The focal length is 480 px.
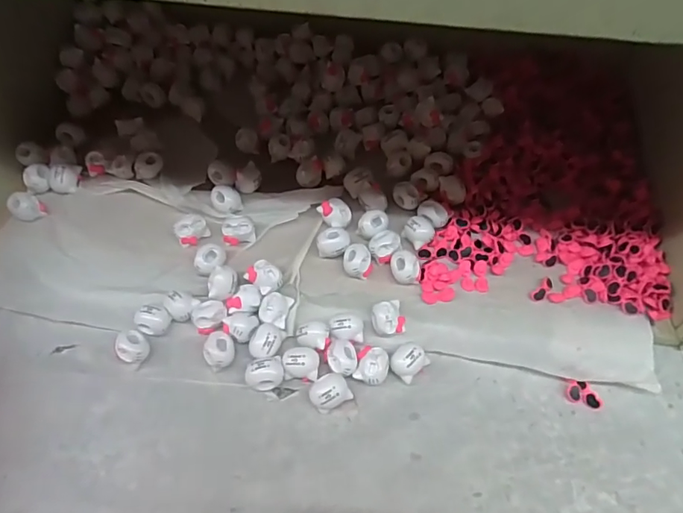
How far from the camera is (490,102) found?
18.36 inches

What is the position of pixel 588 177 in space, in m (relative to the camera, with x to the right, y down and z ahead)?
(0.222, -0.071, 0.431)

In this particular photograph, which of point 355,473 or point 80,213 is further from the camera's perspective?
point 80,213

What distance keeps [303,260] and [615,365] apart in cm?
23.8

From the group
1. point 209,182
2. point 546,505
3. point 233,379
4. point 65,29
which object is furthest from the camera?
point 65,29

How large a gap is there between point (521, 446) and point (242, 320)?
8.13 inches

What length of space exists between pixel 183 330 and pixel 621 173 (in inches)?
15.39

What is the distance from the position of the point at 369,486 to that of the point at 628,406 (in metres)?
0.188

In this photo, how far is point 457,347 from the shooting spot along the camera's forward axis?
0.352m

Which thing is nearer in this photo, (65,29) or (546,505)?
(546,505)

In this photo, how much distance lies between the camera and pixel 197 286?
37.3cm

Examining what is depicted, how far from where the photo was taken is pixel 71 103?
0.463m

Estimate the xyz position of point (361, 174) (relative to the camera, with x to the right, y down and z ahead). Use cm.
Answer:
(1.7, -6.9, 40.6)

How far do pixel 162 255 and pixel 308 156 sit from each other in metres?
0.150

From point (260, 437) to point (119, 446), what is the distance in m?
0.092

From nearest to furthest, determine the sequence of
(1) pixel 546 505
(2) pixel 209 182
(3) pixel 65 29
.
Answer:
(1) pixel 546 505 → (2) pixel 209 182 → (3) pixel 65 29

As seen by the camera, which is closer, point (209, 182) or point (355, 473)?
point (355, 473)

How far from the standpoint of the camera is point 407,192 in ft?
1.312

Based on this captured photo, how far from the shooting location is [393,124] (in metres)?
0.455

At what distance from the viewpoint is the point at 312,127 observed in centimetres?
45.2

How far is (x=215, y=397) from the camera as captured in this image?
1.084ft

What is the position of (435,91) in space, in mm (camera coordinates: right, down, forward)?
(95, -166, 483)

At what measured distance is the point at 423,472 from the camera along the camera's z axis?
0.303 metres
